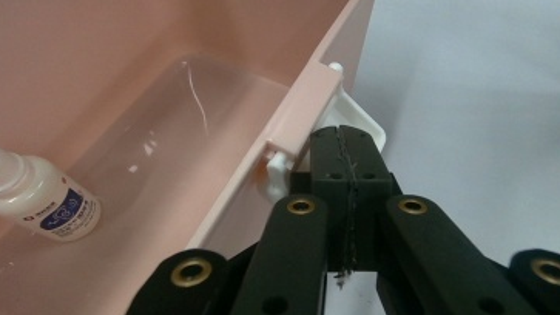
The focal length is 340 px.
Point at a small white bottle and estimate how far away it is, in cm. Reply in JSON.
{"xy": [39, 203], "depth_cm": 15.7}
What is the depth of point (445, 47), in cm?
29.7
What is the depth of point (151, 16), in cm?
23.6
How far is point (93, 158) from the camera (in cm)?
22.0
